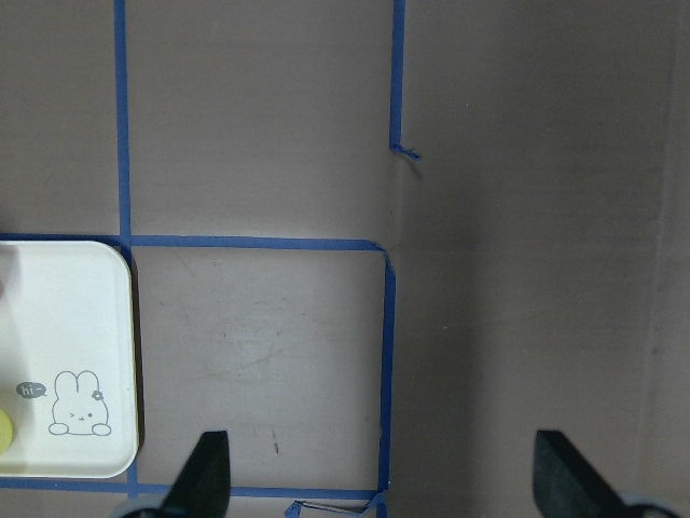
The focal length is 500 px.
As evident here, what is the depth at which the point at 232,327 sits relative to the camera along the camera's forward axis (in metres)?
0.460

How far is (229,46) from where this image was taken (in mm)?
430

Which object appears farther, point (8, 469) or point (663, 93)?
point (8, 469)

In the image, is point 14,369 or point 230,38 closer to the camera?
point 230,38

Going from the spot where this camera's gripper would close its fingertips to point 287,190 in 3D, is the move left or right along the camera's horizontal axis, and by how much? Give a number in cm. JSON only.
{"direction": "left", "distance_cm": 6.6}

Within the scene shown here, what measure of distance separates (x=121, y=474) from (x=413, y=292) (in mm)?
329

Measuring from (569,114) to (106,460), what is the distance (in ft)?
1.738

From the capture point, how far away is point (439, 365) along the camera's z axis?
462mm

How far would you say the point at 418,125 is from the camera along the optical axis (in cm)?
43.6

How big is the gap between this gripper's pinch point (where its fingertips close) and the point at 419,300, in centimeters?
30.0

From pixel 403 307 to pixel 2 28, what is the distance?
0.428m

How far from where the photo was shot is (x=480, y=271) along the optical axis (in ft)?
1.478

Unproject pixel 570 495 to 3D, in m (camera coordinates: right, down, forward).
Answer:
(0.055, 0.057, 0.122)

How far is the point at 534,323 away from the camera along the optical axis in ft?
1.495

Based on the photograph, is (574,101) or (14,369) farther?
(14,369)

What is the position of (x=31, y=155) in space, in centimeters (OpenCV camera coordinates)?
(-28.1, -9.4, 44.4)

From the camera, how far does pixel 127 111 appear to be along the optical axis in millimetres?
438

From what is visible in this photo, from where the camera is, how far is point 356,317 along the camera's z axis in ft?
1.501

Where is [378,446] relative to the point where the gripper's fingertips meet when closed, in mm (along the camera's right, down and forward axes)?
(17, 117, 311)

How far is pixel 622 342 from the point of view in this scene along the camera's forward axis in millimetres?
457

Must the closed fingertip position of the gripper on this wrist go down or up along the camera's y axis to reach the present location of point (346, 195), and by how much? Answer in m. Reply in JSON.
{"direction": "up", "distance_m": 0.115}

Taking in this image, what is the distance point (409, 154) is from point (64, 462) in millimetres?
434

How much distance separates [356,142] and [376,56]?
0.075 meters

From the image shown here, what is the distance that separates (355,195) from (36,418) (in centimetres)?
36.6

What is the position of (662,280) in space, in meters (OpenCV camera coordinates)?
(0.284, 0.017, 0.450)
